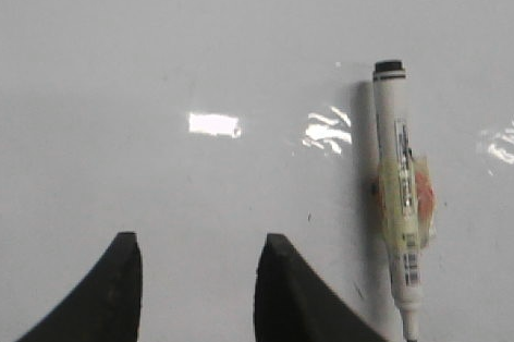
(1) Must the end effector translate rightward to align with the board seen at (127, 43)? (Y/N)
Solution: N
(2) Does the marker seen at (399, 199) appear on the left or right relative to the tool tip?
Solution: Right
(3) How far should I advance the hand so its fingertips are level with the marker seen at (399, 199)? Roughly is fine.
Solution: 13 cm
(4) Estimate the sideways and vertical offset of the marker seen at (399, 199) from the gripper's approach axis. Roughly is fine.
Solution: Right: 9 cm, down: 5 cm
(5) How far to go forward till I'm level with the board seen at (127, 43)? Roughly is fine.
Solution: 17 cm
